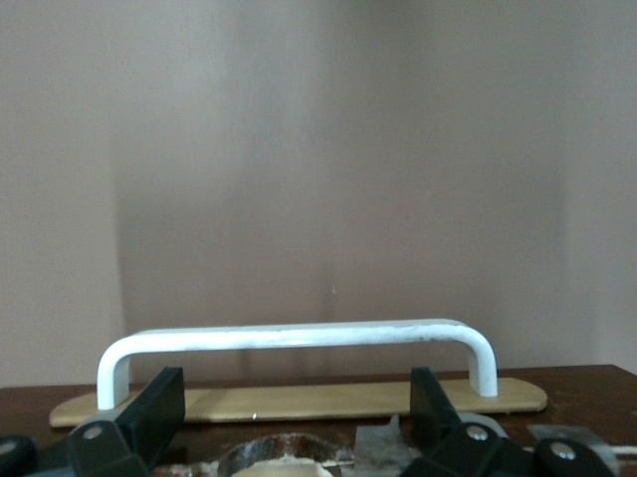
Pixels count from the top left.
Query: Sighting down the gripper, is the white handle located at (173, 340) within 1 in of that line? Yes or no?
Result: no
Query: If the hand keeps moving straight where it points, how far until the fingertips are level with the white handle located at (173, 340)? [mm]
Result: 21
